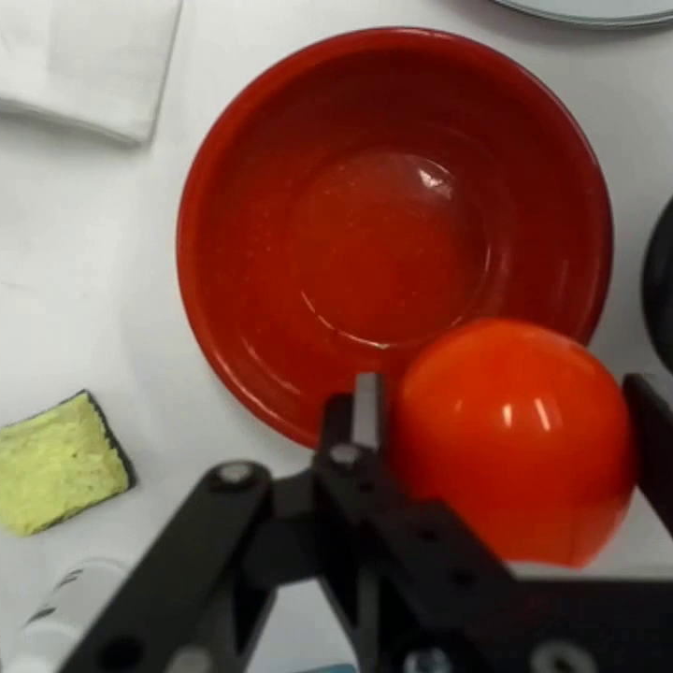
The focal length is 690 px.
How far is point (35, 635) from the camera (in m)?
0.289
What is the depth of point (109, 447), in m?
0.320
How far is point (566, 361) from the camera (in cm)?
14.8
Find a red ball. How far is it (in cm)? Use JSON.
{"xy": [509, 409], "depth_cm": 14.0}
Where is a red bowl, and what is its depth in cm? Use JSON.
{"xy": [397, 211], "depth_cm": 30.5}
